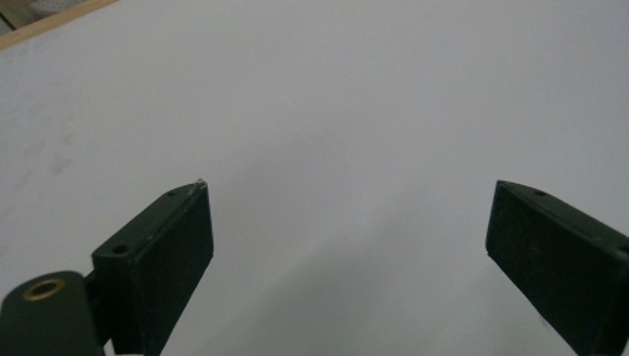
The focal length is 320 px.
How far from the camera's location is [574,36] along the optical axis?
0.693 feet

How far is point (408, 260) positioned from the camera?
0.140 m

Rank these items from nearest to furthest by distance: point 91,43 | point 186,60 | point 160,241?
1. point 160,241
2. point 186,60
3. point 91,43

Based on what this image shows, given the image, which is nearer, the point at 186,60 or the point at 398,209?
the point at 398,209

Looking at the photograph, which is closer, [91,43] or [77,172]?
[77,172]

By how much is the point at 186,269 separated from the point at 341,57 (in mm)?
187

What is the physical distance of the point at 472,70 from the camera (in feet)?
0.669

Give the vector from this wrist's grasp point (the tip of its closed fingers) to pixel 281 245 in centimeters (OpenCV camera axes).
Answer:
(-2.6, 2.4, 3.8)

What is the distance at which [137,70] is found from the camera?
24.4cm

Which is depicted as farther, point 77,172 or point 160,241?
point 77,172

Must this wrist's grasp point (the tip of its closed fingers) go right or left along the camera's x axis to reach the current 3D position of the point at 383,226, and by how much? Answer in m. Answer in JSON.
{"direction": "right", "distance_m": 0.022}

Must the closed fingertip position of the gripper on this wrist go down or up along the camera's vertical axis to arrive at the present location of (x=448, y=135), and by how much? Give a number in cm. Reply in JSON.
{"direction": "up", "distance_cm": 3.1}

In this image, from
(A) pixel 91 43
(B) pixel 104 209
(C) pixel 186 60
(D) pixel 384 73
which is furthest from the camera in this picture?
(A) pixel 91 43

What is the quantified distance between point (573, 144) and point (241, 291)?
180 mm

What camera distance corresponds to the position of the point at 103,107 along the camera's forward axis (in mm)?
222

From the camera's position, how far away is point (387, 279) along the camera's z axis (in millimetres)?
137

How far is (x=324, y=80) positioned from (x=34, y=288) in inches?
7.30

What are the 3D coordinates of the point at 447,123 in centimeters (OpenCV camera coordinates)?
(7.5, -3.1, 18.2)

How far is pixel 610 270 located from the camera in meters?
0.061

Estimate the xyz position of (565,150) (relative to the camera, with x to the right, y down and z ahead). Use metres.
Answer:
(0.128, -0.014, 0.163)

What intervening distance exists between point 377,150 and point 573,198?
0.307ft

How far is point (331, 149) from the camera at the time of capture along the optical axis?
18.0 cm

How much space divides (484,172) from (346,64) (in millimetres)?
115

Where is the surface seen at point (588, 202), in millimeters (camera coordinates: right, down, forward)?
(125, 11, 146)

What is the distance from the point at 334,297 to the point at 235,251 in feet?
0.168

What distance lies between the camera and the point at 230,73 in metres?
0.229

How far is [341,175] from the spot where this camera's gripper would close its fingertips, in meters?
0.057
